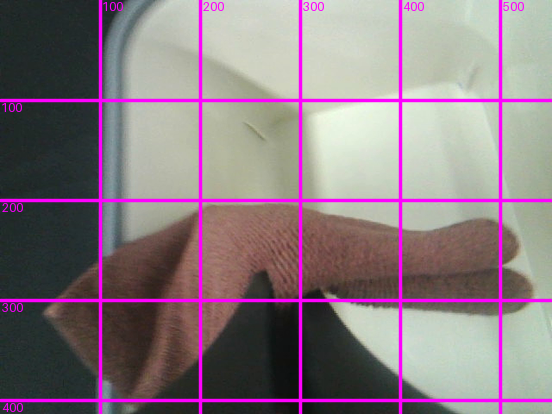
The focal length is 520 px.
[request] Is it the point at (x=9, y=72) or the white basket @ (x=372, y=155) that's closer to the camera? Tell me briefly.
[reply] The white basket @ (x=372, y=155), I think.
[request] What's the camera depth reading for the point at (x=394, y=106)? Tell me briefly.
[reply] Somewhere near 450mm.
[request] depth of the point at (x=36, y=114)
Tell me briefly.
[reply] It's about 584mm away.
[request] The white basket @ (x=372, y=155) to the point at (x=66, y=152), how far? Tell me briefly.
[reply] The distance is about 320mm.
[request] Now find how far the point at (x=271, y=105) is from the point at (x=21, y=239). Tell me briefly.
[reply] ~295mm
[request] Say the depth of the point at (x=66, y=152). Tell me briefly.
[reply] About 555mm.
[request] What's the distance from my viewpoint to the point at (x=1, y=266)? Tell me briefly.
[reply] I'd say 535mm.
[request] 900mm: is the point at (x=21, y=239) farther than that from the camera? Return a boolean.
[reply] false
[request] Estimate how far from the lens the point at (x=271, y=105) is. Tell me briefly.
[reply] Estimated at 446mm.
